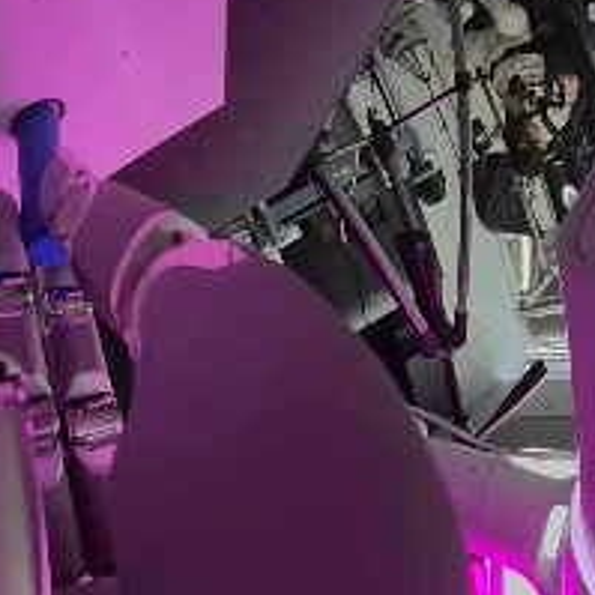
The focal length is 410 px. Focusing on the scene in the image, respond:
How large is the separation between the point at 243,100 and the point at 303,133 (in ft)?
0.57

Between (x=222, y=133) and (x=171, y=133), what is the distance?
7.0cm

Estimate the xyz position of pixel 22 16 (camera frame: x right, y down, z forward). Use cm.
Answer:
(-6.8, -6.5, 8.2)

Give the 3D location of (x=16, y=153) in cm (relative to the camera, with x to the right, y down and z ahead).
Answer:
(-10.8, -5.0, 13.0)

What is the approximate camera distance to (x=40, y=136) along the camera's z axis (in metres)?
0.11

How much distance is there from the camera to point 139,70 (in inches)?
5.96

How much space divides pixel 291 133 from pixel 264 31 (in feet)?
0.68

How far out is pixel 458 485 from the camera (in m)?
0.43

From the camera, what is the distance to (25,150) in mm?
109

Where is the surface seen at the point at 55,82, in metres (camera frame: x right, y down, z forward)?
(-0.079, -0.063, 0.115)

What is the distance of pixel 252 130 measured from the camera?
1.082ft

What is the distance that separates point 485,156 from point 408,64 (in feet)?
2.39

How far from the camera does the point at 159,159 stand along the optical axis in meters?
0.26

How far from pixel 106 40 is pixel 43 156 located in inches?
1.64

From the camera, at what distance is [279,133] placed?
38.0 centimetres

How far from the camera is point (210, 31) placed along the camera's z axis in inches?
6.41

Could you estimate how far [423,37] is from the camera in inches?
105.91

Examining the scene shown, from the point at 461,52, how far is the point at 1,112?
0.70m
